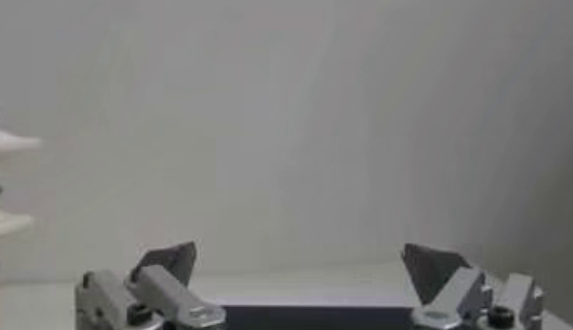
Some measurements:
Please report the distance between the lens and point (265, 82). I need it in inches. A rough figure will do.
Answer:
29 in.
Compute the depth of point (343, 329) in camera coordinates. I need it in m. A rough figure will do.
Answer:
0.16 m.
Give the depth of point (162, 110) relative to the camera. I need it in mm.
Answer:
711 mm.
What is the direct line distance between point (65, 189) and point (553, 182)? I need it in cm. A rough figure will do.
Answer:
68 cm.
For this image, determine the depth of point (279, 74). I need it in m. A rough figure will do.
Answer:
0.73 m.
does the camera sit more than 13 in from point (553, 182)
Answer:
Yes.
